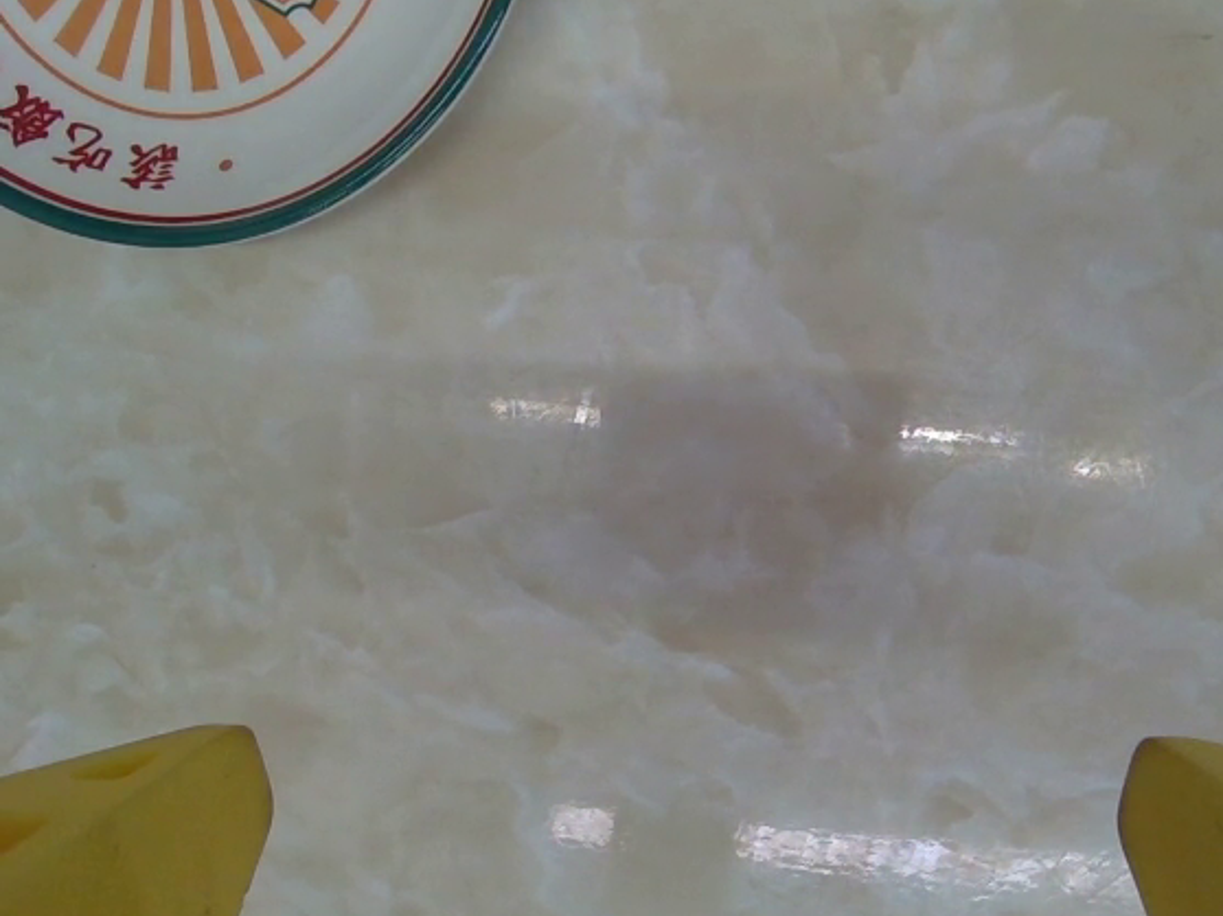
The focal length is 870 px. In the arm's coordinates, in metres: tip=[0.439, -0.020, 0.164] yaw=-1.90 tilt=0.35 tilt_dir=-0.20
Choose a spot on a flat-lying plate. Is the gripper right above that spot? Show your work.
Flat-lying plate: pixel (211, 82)
Spot straight below the gripper: (717, 525)
Gap right in the picture ~ -0.136 m
Gap up in the picture ~ 0.120 m
Picture right, in the arm's axes = (cos(yaw), sin(yaw)) = (cos(-1.90), sin(-1.90)) = (-0.323, -0.946)
Picture up, in the arm's axes = (-sin(yaw), cos(yaw)) = (0.946, -0.323)
Move = gap right * picture right + gap up * picture up = -0.136 * (-0.323, -0.946) + 0.120 * (0.946, -0.323) = (0.157, 0.090) m
Target = tip + move = (0.439, -0.020) + (0.157, 0.090) = (0.596, 0.070) m
Distance to move = sqrt(0.157**2 + 0.090**2) = 0.181 m
Lined up (within 0.02 m)? 0.181 >= 0.02, so no
